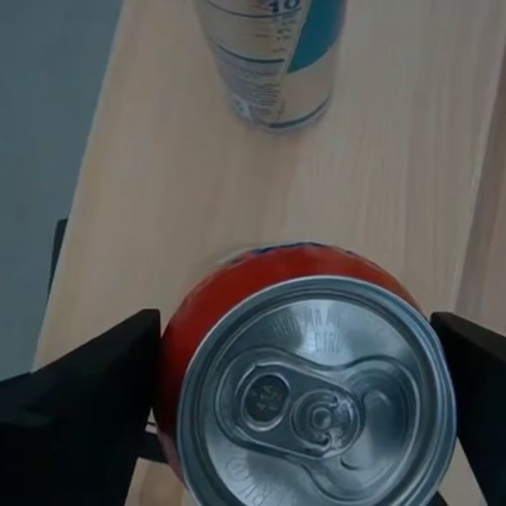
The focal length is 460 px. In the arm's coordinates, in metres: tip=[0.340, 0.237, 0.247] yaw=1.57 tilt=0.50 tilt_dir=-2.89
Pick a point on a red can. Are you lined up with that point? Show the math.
Red can: pixel (297, 380)
Spot straight below the gripper: (308, 337)
Gap right in the picture ≈ -0.001 m
Gap up in the picture ≈ -0.007 m
Picture right, in the arm's axes = (cos(yaw), sin(yaw)) = (cos(1.57), sin(1.57)) = (0.001, 1.000)
Picture up, in the arm's axes = (-sin(yaw), cos(yaw)) = (-1.000, 0.001)
Move = gap right × picture right + gap up × picture up = -0.001 × (0.001, 1.000) + (-0.007) × (-1.000, 0.001) = (0.007, -0.001) m
Goal = tip + move = (0.340, 0.237) + (0.007, -0.001) = (0.347, 0.236) m
Distance to move = √(0.007² + (-0.001)²) = 0.007 m
Lined up (within 0.02 m)? 0.007 < 0.02, so yes
